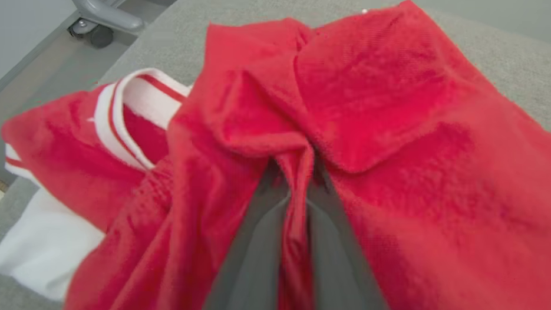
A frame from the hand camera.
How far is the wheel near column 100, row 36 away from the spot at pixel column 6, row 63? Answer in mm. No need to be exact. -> Roughly 207 mm.
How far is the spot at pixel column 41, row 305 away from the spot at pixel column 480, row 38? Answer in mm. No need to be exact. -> Roughly 317 mm.
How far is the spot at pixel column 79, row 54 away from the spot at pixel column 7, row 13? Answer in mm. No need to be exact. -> Roughly 194 mm.
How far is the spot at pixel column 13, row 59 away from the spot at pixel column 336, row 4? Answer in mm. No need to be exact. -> Roughly 596 mm.
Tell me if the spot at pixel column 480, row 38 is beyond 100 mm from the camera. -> Yes.
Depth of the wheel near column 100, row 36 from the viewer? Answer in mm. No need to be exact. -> Roughly 655 mm.
